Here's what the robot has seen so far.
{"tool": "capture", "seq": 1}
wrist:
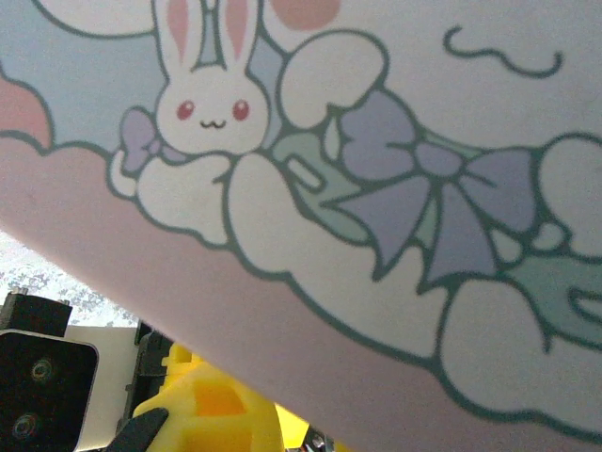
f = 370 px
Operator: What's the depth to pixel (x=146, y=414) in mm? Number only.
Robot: 62
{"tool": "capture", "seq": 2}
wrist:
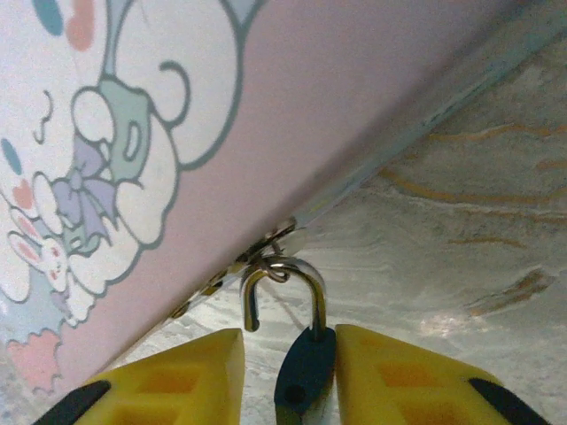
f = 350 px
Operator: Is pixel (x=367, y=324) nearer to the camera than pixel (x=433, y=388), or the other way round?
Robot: pixel (x=433, y=388)
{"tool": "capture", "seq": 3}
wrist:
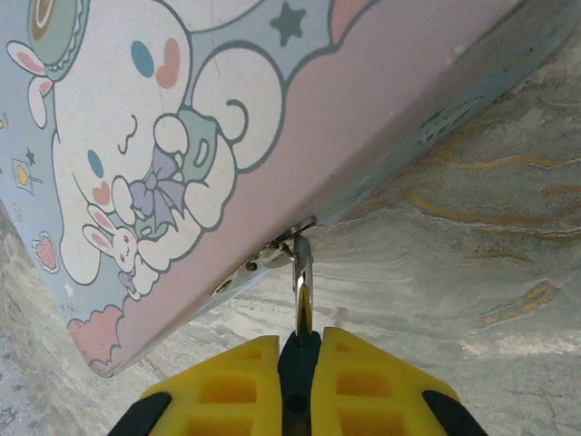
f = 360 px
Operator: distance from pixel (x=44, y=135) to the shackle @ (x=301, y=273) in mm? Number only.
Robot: 86
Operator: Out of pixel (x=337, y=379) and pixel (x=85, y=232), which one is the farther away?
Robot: pixel (x=85, y=232)
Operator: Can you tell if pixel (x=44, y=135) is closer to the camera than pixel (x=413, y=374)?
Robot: no
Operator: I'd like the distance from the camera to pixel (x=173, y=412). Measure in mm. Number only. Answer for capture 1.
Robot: 62
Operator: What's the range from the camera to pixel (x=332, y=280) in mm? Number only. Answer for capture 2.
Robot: 125
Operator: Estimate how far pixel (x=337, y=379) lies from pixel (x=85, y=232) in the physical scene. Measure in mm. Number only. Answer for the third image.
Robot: 83
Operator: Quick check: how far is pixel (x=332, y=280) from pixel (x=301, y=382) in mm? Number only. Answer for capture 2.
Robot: 46
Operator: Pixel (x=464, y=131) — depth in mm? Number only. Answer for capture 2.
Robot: 90
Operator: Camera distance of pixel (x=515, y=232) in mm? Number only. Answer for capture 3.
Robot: 105
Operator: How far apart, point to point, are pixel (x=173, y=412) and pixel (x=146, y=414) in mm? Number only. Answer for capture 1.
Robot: 5
